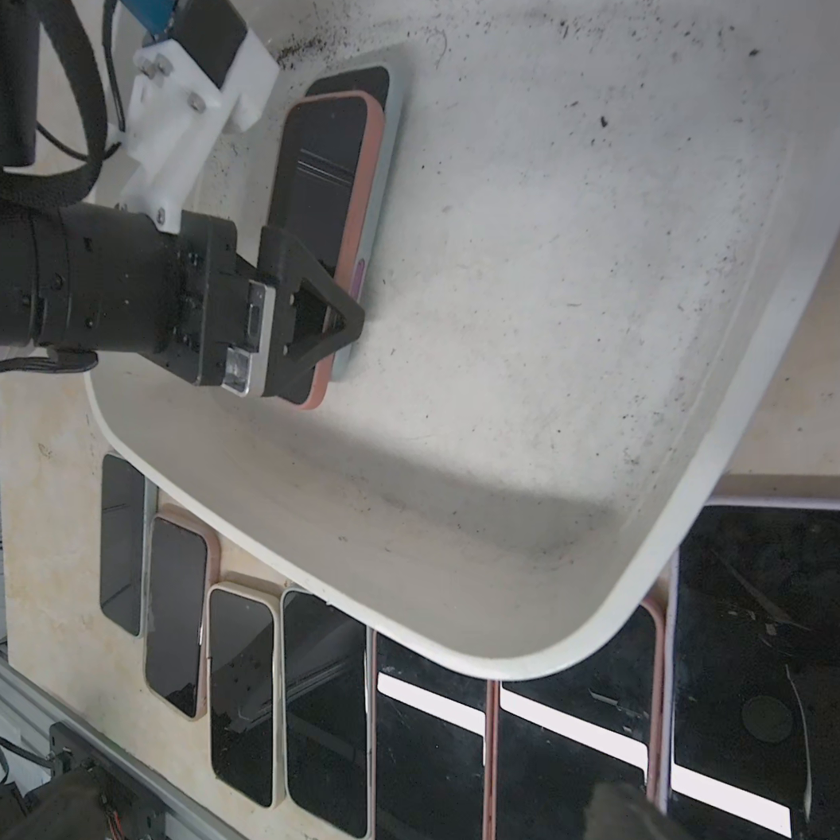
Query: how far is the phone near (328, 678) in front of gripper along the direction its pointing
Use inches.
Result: Roughly 7.9 in ahead of the tips.
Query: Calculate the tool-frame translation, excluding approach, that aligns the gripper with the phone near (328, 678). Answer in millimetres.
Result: Move the gripper 15 mm to the left and 177 mm down.
